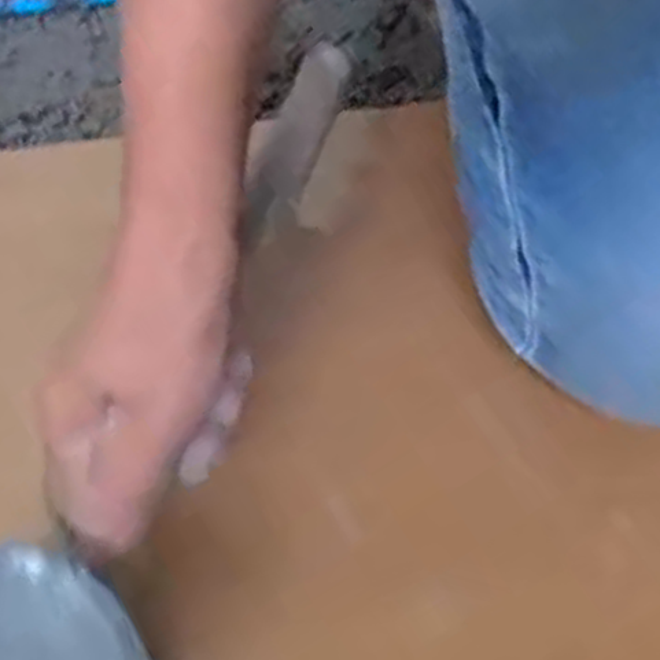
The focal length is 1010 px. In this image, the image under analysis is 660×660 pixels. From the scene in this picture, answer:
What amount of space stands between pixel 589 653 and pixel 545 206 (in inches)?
7.05

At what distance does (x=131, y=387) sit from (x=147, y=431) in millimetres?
16

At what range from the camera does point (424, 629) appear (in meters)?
0.430

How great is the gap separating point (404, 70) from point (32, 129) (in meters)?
0.248

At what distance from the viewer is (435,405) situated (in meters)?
0.477

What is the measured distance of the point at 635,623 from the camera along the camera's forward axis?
443mm

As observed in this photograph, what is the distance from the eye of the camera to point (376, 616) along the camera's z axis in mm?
428

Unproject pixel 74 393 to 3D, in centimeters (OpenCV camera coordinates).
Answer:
(-8.8, 2.2, 34.2)

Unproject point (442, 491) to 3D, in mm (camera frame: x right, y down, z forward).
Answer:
(46, 69, 459)

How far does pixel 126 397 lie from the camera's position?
0.338m

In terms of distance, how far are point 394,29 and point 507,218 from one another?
36.5cm

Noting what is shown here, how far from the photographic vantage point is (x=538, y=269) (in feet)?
1.346

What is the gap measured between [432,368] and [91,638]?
235 millimetres

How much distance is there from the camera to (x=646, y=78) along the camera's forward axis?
1.278ft

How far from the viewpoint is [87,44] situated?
70.4 centimetres

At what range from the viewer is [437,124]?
579 mm

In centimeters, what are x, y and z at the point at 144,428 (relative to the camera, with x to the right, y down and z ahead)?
(-6.3, 3.3, 33.8)
